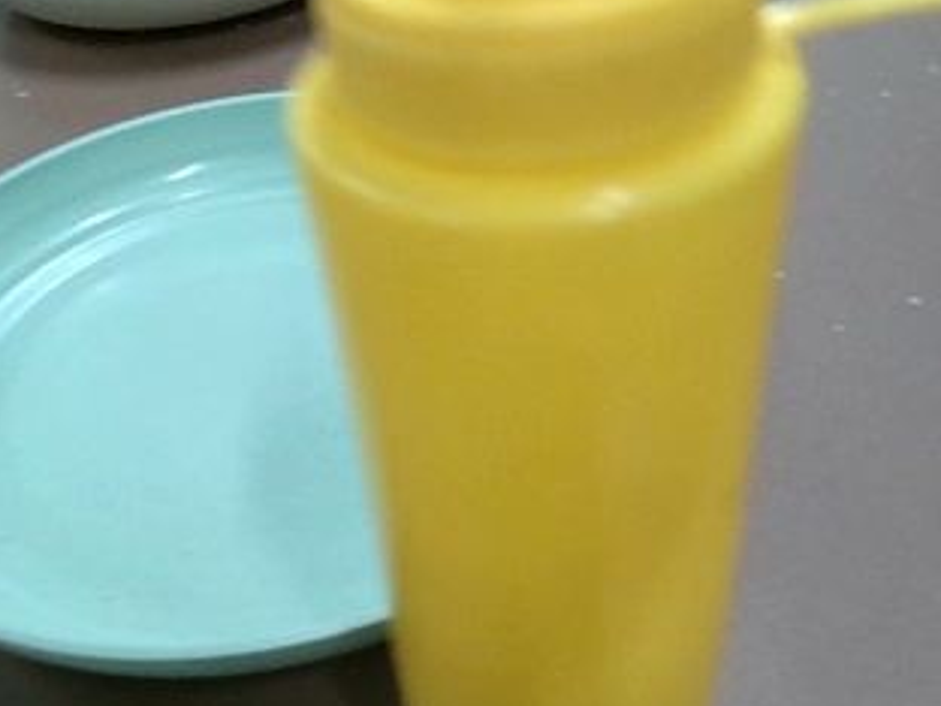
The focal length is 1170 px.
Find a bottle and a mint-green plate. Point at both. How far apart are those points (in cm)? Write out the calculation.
Bottle: at (547, 107), depth ≈ 8.9 cm
Mint-green plate: at (82, 438), depth ≈ 27.4 cm
Offset across the image ≈ 8.3 cm
Depth offset = 27.4 − 8.9 = 18.5 cm
Distance = √(offset across the image² + depth offset²) = √(8.3² + 18.5²) = 20.3 cm
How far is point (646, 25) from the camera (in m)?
0.09
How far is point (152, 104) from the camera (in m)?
0.40
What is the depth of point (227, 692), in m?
0.23
